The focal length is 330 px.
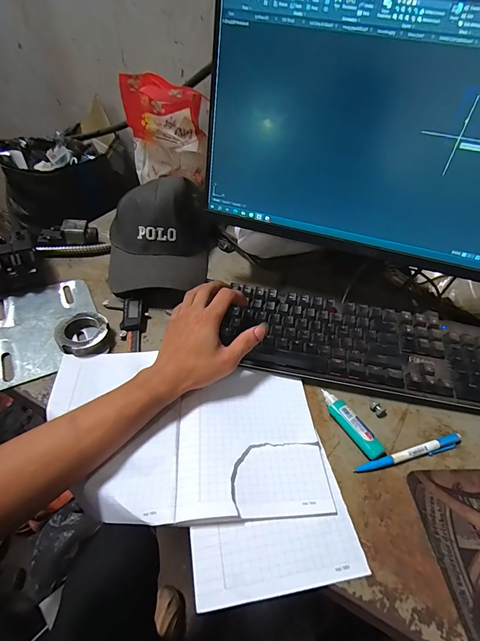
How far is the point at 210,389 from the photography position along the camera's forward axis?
15.92 inches

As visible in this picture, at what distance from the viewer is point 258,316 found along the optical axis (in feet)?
1.52

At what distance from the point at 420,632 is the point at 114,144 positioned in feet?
3.65

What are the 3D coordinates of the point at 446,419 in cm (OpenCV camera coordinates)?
(25.6, 12.3, 41.0)

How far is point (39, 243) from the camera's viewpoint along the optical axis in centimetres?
57.9

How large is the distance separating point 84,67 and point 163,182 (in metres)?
0.71

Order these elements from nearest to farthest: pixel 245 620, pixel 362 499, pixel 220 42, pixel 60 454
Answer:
pixel 60 454 < pixel 362 499 < pixel 220 42 < pixel 245 620

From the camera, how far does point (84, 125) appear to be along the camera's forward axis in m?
1.04

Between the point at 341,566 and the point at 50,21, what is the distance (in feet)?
4.46

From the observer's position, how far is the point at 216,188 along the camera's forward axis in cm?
48.1

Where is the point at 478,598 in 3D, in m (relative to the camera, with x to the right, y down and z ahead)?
(0.204, 0.238, 0.282)

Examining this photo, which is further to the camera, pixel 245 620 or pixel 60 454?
pixel 245 620

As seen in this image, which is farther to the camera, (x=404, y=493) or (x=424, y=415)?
(x=424, y=415)

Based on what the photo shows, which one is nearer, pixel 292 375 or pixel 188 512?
pixel 188 512

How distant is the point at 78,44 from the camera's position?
2.994ft

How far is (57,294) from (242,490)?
1.338 ft

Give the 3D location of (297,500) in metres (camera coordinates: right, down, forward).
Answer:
(0.057, 0.177, 0.325)

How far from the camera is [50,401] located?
38.9cm

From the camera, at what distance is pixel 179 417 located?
37.8 cm

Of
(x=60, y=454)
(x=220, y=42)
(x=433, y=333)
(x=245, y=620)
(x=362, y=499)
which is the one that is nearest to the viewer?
(x=60, y=454)

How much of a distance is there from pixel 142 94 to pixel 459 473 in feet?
2.32

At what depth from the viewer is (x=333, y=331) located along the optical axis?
0.46 m

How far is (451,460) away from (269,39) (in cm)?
53.4
